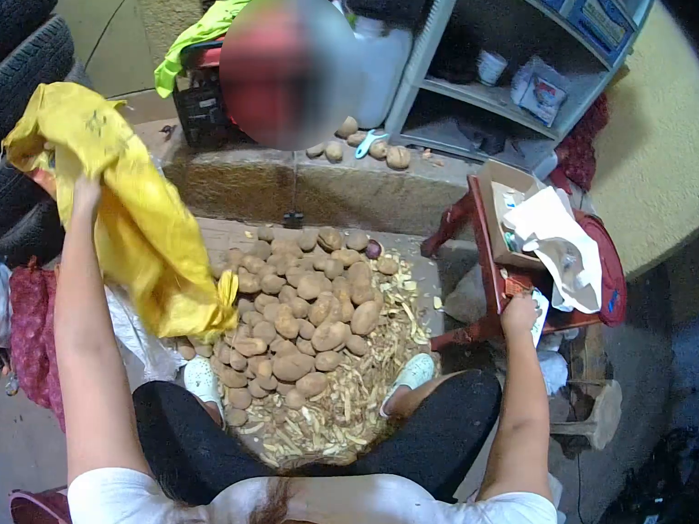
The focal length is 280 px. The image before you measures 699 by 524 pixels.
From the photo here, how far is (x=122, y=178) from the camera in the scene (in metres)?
0.36

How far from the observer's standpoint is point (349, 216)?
3.244 ft

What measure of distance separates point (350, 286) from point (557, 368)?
1.09m

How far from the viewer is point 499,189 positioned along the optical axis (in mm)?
710

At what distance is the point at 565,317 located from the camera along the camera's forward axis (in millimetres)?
712

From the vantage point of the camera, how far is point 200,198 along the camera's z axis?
0.81 metres

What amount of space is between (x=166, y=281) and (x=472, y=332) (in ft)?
2.66

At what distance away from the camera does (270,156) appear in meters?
0.71

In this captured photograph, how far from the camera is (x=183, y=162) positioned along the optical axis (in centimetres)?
66.8

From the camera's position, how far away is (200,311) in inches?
23.54

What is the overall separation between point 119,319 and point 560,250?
117.8 cm

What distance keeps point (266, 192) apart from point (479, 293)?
808 mm

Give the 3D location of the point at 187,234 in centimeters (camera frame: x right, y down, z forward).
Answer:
(-31.3, -5.4, 47.9)

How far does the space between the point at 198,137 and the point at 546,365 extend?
159.9 centimetres

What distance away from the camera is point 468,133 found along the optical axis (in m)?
0.81

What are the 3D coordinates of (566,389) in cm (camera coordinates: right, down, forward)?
(111.1, 61.9, 98.1)

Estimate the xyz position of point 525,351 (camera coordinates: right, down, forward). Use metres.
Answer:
(0.320, 0.157, 0.415)
